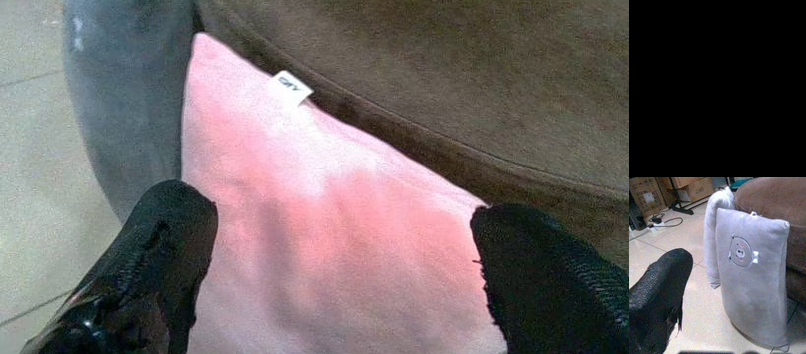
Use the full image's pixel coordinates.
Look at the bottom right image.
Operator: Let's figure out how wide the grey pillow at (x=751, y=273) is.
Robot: I'd say 19.7 cm.
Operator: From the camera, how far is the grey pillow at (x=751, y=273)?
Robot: Estimated at 45.4 cm.
